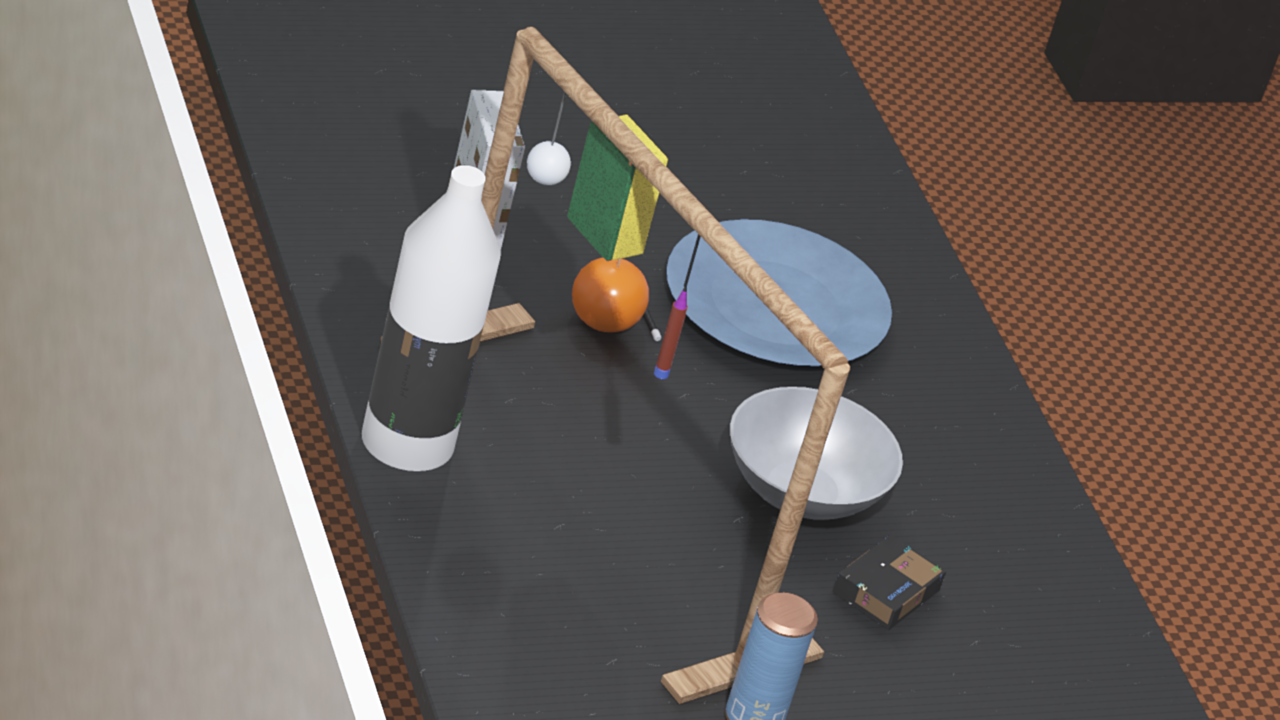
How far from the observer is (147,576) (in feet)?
10.388

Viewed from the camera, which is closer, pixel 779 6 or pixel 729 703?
pixel 729 703

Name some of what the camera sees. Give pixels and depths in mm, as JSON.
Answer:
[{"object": "ball", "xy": [548, 163], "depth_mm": 3453}, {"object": "can", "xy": [772, 658], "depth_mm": 3260}]

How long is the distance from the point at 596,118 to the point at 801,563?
18.55 inches

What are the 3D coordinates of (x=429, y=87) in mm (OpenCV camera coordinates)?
(-223, -288, 3992)

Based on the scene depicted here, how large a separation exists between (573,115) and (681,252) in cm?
25.9

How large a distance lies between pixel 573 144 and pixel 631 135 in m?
0.621

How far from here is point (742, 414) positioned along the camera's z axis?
11.796 feet

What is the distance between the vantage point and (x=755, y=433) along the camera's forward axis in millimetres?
3616

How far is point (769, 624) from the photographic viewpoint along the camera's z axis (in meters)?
3.245

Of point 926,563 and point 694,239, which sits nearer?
point 926,563

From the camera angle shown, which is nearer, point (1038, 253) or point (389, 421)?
point (389, 421)

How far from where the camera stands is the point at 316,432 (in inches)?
179.03

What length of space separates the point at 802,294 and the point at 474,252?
22.44 inches

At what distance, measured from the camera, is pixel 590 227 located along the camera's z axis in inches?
135.30

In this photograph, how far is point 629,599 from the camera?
3.431m

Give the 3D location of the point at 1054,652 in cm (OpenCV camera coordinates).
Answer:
(38.4, 27.1, 349.9)

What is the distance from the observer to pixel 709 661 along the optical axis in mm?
3371
